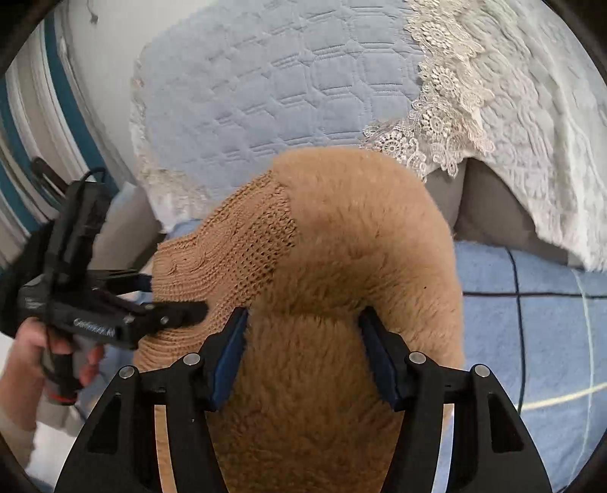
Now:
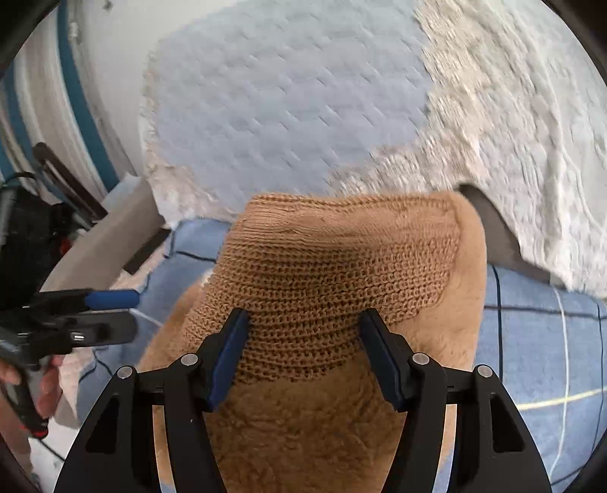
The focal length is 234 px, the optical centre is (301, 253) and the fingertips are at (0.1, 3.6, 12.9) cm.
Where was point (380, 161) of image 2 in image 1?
[374, 139]
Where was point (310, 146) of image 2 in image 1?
[298, 131]
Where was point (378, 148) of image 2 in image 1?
[371, 125]
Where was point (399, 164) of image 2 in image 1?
[395, 140]
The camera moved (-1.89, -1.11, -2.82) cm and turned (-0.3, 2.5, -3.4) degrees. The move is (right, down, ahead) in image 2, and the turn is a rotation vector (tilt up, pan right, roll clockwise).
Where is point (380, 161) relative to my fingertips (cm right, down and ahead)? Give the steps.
Match in image 1: (374, 139)
Lens distortion: too large to triangulate
Depth ≈ 28.2 cm
Right of the camera ≈ 10.5 cm
Down from the camera ≈ -12.3 cm
Offset = (right, down, depth) - fingertips = (10.5, -12.3, 28.2) - (0.1, 3.6, 12.9) = (10.4, -15.9, 15.3) cm
Would the fingertips close on that exact spot? no
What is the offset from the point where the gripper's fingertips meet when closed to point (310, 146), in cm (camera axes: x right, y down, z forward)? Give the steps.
Match in image 1: (298, 131)
Lens distortion: too large to triangulate
Depth ≈ 30.6 cm
Right of the camera ≈ 1.2 cm
Down from the camera ≈ -15.1 cm
Offset = (right, down, depth) - fingertips = (1.2, -15.1, 30.6) - (0.1, 3.6, 12.9) = (1.1, -18.7, 17.7) cm
Would the fingertips close on that exact spot? no
